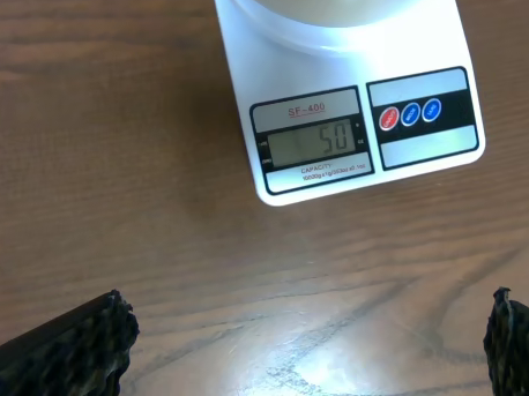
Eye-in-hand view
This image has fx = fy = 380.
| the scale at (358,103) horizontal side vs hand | right |
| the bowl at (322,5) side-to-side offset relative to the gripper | 0.2 inches to the right |
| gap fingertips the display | 5.7 inches |
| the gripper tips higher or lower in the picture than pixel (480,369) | higher |
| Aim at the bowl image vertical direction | up |
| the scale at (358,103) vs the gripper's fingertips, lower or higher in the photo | higher |
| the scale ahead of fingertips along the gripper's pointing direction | 6.2 inches |
